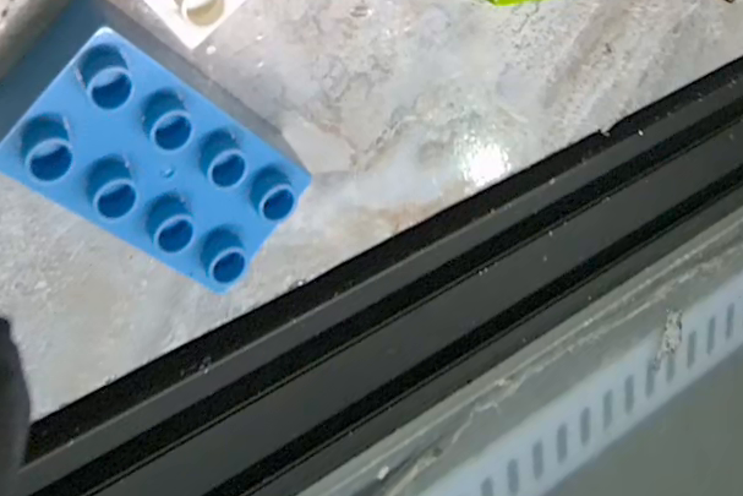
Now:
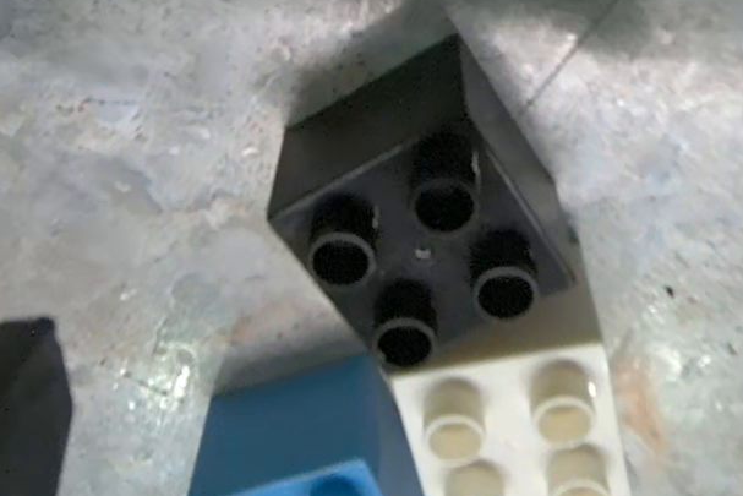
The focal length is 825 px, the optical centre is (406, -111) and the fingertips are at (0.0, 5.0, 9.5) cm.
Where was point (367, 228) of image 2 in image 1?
out of view
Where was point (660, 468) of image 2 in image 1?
out of view
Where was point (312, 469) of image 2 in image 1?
[72, 58]
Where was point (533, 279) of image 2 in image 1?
out of view
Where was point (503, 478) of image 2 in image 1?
out of view
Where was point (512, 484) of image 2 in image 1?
out of view
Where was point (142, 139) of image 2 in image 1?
out of view
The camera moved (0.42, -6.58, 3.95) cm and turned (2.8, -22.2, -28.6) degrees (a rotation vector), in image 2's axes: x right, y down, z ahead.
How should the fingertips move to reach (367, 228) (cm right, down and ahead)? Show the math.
Same point in image 1: out of view, so can't triangulate
Depth ~ 10.8 cm
Right of the camera ~ -0.5 cm
Down from the camera ~ 4.1 cm
Offset = (right, down, depth) - fingertips = (-0.5, 4.1, 10.8) - (0.0, 5.0, 9.5) = (-0.5, -0.9, 1.3) cm
Would the fingertips close on that exact spot? no
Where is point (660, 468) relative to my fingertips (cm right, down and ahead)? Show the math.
Same point in image 1: out of view, so can't triangulate
Depth ~ 15.2 cm
Right of the camera ~ 4.7 cm
Down from the camera ~ 10.0 cm
Offset = (right, down, depth) - fingertips = (4.7, 10.0, 15.2) - (0.0, 5.0, 9.5) = (4.7, 5.0, 5.7) cm
Would the fingertips close on that exact spot? no
